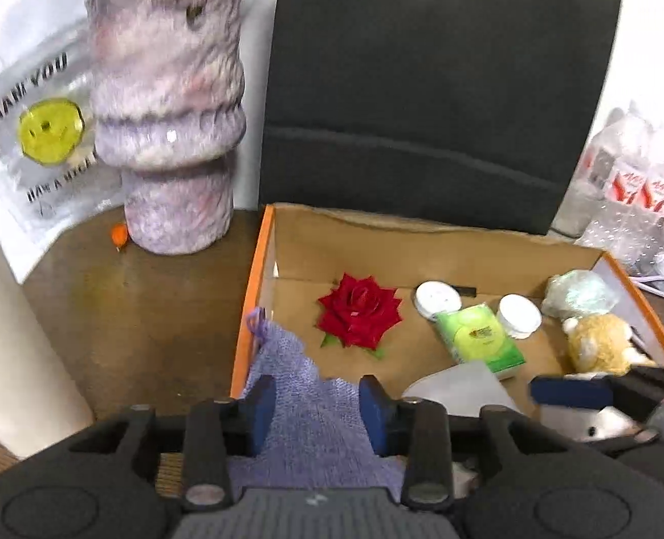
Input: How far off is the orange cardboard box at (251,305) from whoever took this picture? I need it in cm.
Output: Around 20.1 centimetres.
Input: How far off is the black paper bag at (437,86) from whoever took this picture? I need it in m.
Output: 0.244 metres or so.
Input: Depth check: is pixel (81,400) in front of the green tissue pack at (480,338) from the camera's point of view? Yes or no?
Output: Yes
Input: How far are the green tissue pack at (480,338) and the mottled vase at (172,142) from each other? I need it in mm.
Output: That's roughly 274 millimetres.
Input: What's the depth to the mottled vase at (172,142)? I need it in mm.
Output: 255 millimetres.
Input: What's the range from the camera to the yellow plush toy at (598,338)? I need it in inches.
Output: It's roughly 9.9 inches from the lens.
